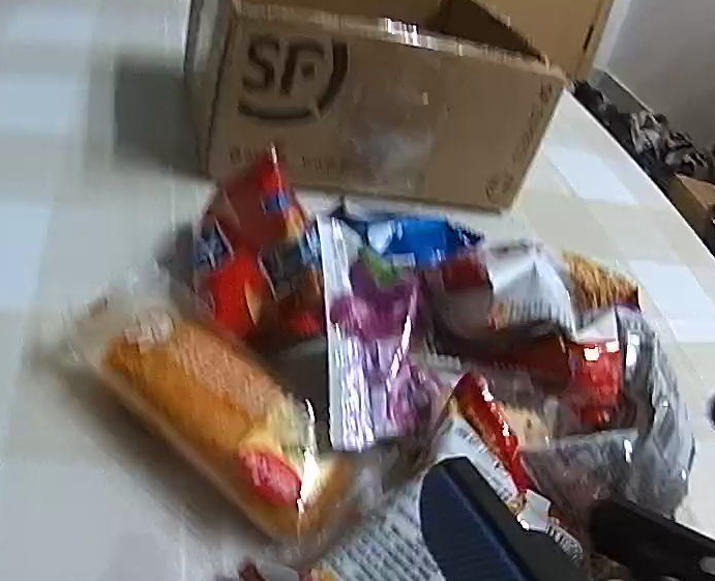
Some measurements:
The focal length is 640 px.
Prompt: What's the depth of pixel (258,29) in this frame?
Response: 32.1 cm

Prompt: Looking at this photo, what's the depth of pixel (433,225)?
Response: 34.0 cm

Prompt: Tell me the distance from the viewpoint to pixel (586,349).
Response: 28.4 cm

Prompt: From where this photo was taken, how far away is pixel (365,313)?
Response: 25.2 cm

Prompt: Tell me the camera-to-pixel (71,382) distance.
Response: 24.0 cm

